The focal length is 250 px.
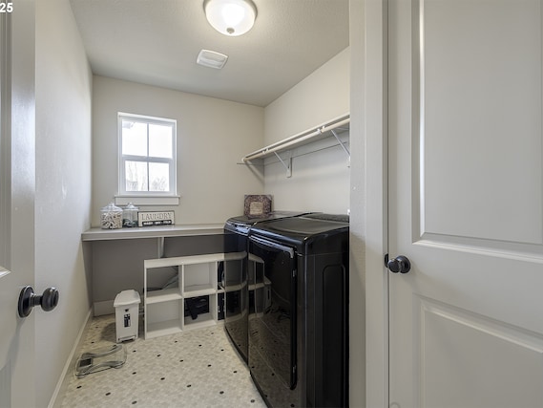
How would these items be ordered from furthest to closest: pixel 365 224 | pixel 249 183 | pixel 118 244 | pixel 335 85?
pixel 249 183
pixel 118 244
pixel 335 85
pixel 365 224

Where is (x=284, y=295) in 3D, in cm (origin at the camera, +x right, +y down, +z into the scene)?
(7, 46, 122)

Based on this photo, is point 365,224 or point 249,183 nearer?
point 365,224

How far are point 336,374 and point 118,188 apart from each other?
264 cm

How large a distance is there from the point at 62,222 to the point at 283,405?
1.66m

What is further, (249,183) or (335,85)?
(249,183)

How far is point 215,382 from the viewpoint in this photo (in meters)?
1.63

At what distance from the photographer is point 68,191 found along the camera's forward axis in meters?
1.66

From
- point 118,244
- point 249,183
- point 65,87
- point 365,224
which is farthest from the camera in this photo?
point 249,183

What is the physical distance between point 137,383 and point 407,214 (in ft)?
6.30

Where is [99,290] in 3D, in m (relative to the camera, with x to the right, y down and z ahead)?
(-1.80, 0.91, 2.59)

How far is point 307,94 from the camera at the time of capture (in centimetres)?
253

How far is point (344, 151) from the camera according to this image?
6.73ft

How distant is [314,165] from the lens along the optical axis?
94.8 inches

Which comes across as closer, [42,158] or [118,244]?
[42,158]

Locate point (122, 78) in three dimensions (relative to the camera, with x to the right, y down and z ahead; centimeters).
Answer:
(-157, -132, 260)

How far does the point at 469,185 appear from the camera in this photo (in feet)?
2.52

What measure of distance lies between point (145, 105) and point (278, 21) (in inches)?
68.9

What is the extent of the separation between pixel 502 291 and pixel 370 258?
42cm

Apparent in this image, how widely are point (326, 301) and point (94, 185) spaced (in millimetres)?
2598

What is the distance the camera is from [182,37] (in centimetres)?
192

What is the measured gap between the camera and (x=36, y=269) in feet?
3.74

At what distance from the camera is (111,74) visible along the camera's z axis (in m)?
2.51
